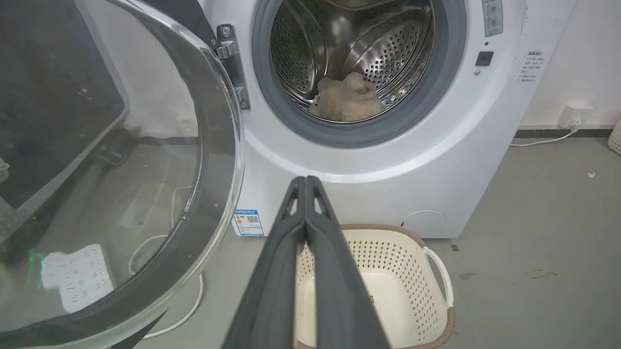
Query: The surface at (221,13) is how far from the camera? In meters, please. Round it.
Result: about 0.36 meters
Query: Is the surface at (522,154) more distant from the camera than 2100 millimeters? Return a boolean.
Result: false
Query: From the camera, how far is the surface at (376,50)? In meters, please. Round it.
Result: about 0.71 meters
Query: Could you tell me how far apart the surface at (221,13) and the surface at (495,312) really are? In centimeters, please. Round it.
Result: about 81 centimeters
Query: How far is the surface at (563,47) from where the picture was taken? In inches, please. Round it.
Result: about 32 inches
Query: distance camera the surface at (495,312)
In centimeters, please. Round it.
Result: about 52 centimeters
